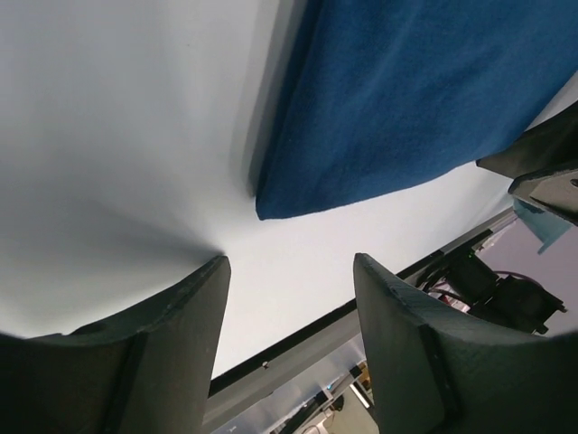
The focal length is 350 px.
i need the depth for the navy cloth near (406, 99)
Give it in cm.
That's 13.4 cm.
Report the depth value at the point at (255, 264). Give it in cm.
The point at (255, 264) sits about 17.1 cm away.
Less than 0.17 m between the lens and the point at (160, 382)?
yes
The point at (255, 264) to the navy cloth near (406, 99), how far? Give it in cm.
Straight line: 9.9 cm.
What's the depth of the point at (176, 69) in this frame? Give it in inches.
The point at (176, 69) sits about 3.1 in away.
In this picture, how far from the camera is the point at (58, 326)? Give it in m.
It's roughly 0.116 m from the lens.
